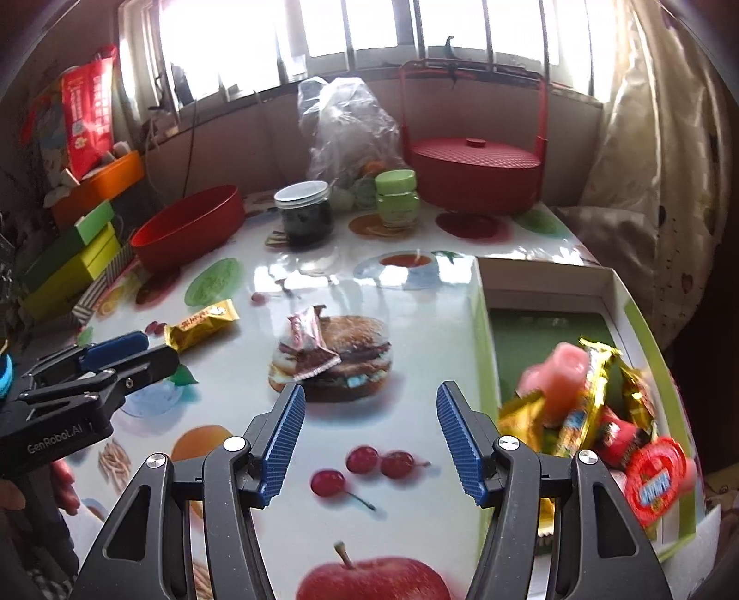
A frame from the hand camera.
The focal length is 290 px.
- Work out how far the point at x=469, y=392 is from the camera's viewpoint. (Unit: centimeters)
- 17.5 cm
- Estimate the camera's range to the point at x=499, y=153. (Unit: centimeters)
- 33.4 cm
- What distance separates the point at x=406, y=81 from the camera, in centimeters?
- 39.4 cm
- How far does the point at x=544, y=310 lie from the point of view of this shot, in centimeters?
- 21.2 cm
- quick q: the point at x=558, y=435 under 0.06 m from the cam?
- no
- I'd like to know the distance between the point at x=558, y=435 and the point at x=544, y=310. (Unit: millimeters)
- 116 mm
